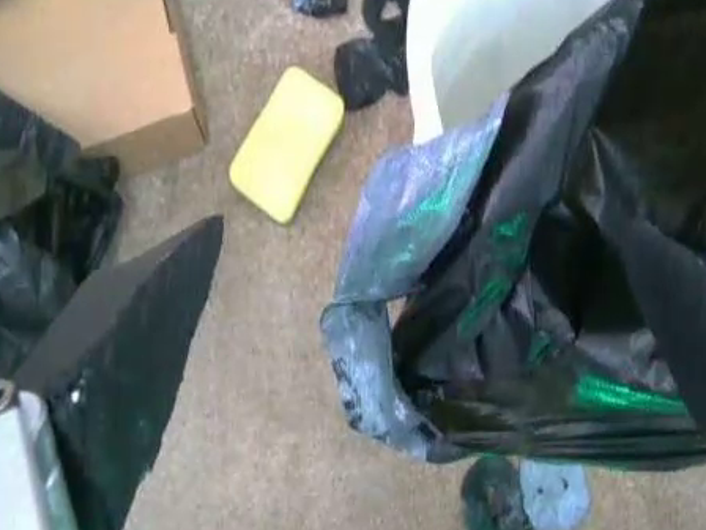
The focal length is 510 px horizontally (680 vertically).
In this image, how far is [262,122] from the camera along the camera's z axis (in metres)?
0.509

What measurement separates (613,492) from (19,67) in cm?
61.9

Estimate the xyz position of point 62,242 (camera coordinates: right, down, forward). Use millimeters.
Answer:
(-243, -15, 440)

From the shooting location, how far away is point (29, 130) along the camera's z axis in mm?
439

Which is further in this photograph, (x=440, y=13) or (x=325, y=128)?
(x=325, y=128)

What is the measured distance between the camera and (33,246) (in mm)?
398

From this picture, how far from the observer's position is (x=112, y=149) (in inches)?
18.81

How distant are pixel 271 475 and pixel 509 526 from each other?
0.209m

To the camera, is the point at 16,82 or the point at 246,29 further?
the point at 246,29

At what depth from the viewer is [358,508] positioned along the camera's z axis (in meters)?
0.446

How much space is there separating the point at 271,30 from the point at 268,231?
0.580ft

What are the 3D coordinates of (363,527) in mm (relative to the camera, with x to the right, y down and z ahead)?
(9, 167, 442)

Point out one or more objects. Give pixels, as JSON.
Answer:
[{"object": "bag", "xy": [695, 122]}]

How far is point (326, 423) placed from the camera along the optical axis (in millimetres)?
464

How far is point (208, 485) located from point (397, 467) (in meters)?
0.162

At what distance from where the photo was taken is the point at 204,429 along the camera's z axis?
460 millimetres

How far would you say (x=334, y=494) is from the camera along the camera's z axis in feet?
1.473
